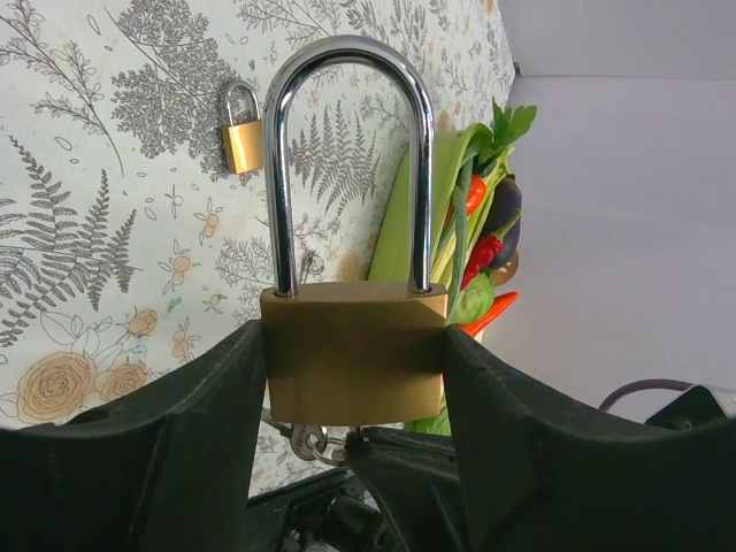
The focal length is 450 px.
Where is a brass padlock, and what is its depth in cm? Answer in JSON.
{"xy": [353, 347], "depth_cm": 13.7}
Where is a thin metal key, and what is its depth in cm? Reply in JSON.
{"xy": [305, 437], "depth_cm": 18.5}
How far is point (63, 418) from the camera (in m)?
0.250
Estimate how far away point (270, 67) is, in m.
0.319
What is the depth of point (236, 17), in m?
0.285
